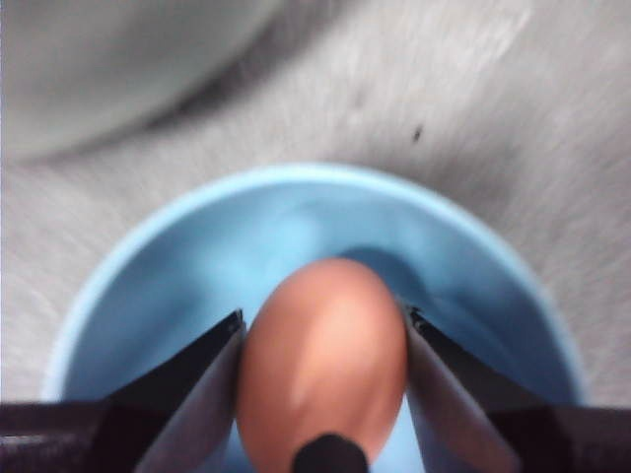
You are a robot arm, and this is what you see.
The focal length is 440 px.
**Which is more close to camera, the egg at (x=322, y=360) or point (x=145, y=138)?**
the egg at (x=322, y=360)

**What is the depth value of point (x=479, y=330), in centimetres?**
12.4 cm

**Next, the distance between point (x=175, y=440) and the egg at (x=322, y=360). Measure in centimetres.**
3.3 cm

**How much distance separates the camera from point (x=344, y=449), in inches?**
2.7 in

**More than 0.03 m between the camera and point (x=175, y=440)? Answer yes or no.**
yes

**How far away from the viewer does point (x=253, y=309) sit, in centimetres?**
14.3 cm

